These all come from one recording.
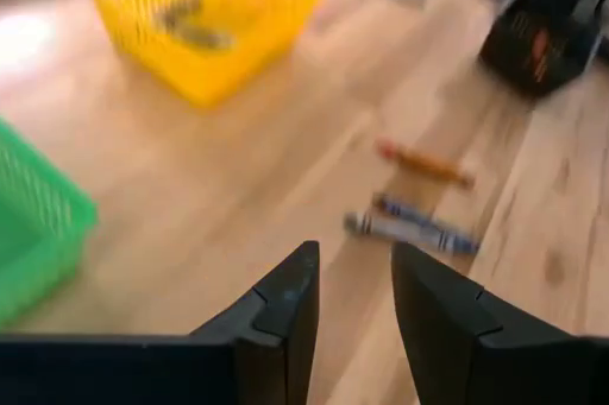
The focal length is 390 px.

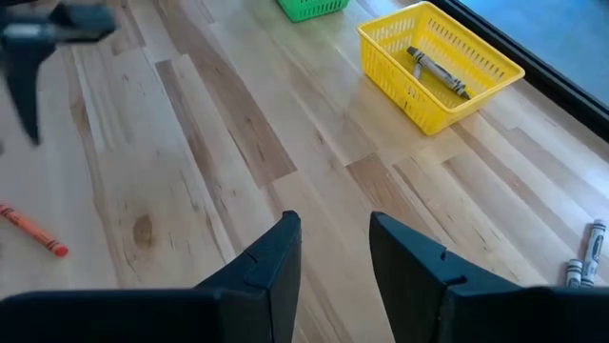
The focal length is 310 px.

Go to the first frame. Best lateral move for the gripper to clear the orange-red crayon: left.
